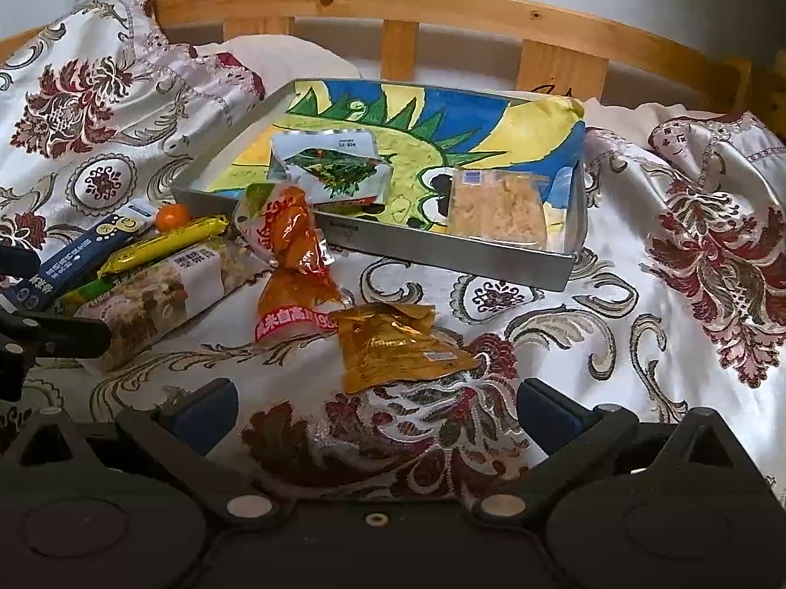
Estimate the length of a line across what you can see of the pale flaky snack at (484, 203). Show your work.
True span ≈ 7.7 cm
Edges: (450, 198), (545, 213)
Span in pixels = √((545 - 450)² + (213 - 198)²) = 96 px
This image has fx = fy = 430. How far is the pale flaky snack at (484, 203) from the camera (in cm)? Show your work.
Depth = focal length · true span / span in pixels = 430 · 7.7 / 96 = 34.5 cm
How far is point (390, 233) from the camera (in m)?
0.304
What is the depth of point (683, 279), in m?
0.264
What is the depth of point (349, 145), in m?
0.346
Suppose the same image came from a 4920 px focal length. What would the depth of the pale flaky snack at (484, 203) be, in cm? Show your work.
Depth = focal length · true span / span in pixels = 4920 · 7.7 / 96 = 394.6 cm
